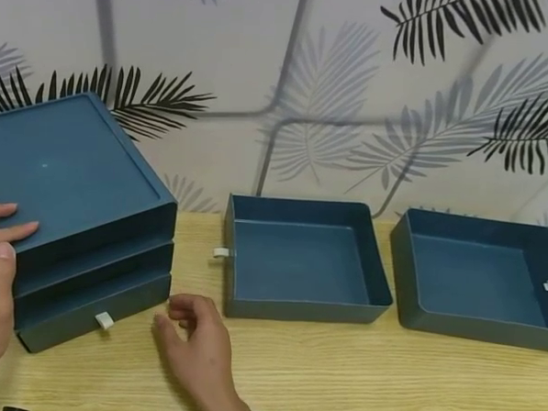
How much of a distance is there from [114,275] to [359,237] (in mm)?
374

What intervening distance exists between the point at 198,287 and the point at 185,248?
0.229 ft

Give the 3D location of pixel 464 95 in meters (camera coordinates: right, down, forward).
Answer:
(0.209, -0.135, 0.601)

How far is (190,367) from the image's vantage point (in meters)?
0.48

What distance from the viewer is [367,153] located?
2.169ft

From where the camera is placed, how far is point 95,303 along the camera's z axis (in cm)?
51.4

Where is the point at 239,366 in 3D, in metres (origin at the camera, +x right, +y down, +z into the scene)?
(-0.039, 0.213, 0.554)

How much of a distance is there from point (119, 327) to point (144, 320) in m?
0.03

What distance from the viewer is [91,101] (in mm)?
513

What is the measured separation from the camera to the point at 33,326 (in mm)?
479

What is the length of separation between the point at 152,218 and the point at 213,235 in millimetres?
241

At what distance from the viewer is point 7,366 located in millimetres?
485

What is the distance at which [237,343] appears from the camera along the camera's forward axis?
0.58 m

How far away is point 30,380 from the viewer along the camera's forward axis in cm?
49.2

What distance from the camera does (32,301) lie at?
464mm

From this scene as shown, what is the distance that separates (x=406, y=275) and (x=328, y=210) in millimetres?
148

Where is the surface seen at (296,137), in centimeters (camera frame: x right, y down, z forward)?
(2.6, -9.4, 62.8)

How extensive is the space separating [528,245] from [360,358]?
0.33 m
